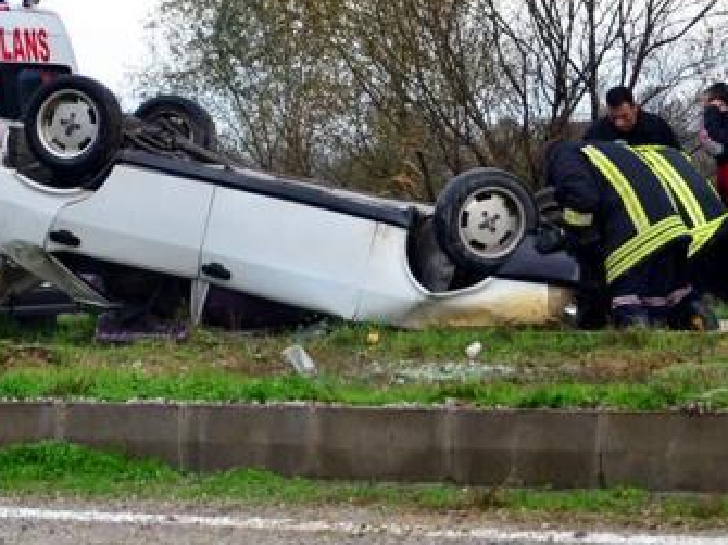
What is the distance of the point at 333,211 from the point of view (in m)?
12.3

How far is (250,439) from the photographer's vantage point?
9.36m

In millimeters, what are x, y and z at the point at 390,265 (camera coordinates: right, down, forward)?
(145, -36, 12281)

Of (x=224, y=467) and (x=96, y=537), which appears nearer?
(x=96, y=537)

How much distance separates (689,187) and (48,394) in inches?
157

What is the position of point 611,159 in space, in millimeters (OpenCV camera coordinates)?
(1365, -623, 12187)

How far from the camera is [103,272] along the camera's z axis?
13.2 metres

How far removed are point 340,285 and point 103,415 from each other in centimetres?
281

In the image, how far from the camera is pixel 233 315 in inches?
503

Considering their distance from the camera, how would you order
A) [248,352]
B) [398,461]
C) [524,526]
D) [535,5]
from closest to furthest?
[524,526] < [398,461] < [248,352] < [535,5]

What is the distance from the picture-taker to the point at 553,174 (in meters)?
12.2

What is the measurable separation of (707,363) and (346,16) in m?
13.6

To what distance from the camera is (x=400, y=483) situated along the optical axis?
8.94 meters

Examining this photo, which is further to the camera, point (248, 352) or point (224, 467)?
point (248, 352)

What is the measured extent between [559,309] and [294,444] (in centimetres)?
342

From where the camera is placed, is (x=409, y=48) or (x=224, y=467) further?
(x=409, y=48)

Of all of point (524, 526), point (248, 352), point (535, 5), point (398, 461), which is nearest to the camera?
point (524, 526)

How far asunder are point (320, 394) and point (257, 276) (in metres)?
2.74

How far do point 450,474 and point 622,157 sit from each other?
12.4 ft

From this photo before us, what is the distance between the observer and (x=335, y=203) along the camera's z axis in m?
12.4

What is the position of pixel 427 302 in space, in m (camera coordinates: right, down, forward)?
(0.35, 0.17, 12.22)

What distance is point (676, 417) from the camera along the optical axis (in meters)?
8.44

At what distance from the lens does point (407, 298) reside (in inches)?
481
